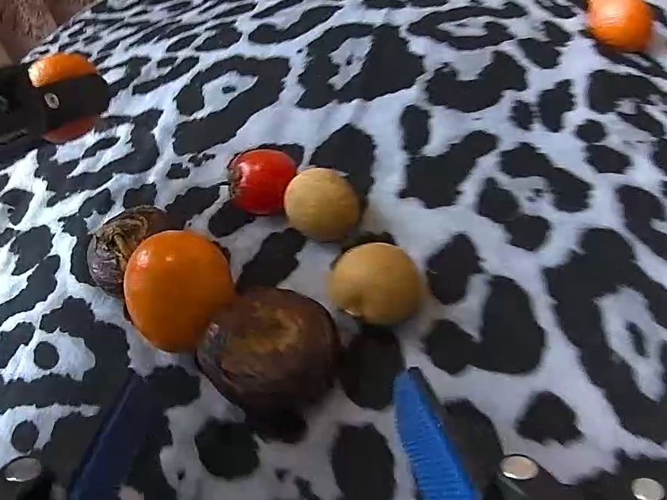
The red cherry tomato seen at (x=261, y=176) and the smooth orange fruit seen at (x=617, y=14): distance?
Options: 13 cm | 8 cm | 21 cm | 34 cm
21 cm
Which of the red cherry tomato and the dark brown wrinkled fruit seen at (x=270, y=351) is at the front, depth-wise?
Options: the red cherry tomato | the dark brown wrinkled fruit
the dark brown wrinkled fruit
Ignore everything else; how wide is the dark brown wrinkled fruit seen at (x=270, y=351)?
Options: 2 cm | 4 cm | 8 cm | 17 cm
4 cm
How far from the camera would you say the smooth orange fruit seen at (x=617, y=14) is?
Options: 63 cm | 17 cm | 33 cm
17 cm
